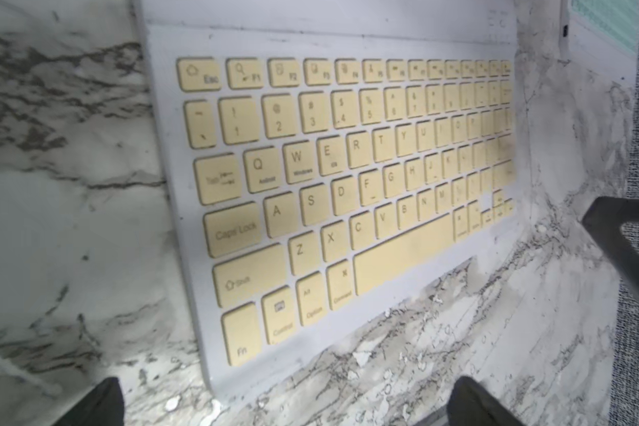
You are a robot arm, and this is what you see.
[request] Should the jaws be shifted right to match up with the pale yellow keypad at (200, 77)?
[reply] no
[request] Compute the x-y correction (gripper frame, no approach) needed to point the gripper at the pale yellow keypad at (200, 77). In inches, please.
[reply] Shift 1.0 in left and 2.8 in up.
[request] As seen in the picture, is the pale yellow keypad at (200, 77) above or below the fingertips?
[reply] The pale yellow keypad at (200, 77) appears above the fingertips in the picture.
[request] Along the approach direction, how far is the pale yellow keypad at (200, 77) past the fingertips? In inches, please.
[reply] Roughly 2.1 in ahead of the tips.
